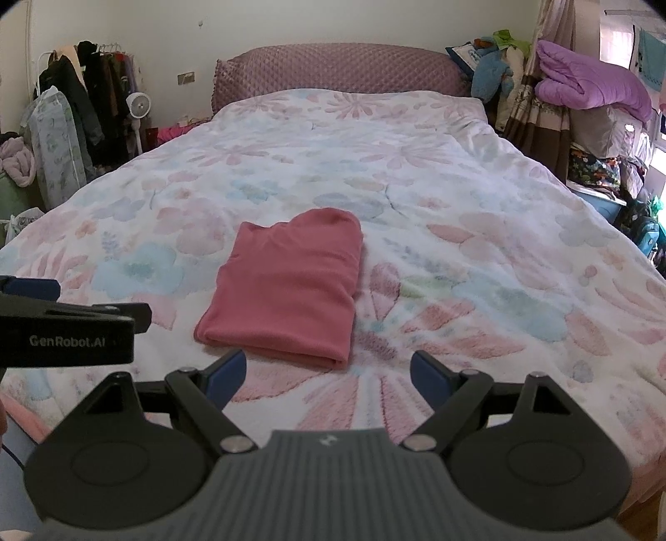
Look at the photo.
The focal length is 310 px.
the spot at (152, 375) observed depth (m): 0.28
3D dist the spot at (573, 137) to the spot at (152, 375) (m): 2.19
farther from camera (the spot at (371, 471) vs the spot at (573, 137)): spot at (573, 137)
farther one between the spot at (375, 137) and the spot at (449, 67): spot at (449, 67)
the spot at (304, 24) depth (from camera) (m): 1.81
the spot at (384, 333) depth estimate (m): 0.35
